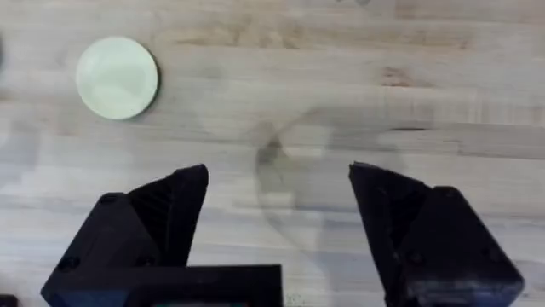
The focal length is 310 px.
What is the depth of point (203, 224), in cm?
44.2
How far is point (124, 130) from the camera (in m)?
0.439
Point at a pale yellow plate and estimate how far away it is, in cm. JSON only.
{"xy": [117, 77], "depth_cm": 43.4}
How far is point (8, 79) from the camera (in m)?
0.442
